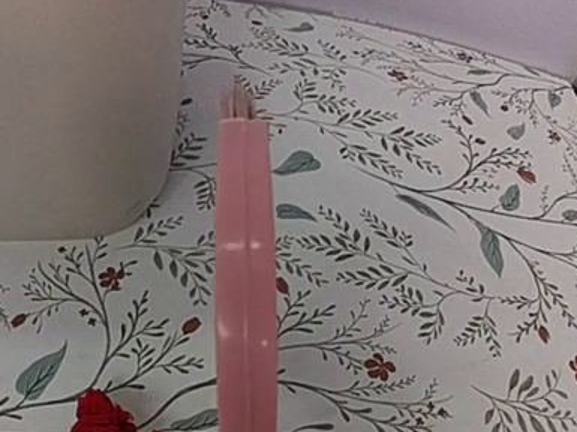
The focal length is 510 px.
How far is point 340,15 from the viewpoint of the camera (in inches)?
18.33

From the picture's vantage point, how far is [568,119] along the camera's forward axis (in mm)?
413

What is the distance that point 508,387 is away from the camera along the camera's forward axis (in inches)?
9.38

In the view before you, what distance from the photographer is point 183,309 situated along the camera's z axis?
9.30 inches

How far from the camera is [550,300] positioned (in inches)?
10.99

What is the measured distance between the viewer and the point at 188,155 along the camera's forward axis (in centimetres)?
30.0

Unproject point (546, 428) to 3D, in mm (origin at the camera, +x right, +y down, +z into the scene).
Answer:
(136, 106, 227)

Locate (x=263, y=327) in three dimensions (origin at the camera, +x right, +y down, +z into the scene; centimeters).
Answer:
(-0.4, 1.7, 7.6)

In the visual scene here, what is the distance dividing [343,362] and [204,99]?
0.648 feet

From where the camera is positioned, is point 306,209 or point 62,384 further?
point 306,209

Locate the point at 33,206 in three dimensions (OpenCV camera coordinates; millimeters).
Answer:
(-118, -6, 217)

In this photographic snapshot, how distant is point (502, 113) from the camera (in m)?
0.392

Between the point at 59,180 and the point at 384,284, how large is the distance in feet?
0.556

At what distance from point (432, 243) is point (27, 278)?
222mm

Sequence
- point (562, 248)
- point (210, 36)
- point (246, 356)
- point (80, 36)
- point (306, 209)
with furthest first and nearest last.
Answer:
point (210, 36)
point (562, 248)
point (306, 209)
point (80, 36)
point (246, 356)

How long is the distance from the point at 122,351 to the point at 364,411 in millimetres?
114

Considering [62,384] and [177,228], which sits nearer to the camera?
[62,384]

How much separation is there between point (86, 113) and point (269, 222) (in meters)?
0.131

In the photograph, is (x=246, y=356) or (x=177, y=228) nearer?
(x=246, y=356)

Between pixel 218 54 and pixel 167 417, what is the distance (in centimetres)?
26.9

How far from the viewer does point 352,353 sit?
0.237m

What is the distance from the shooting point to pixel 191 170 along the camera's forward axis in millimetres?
293

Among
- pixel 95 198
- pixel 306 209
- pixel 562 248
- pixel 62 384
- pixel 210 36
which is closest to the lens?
pixel 62 384
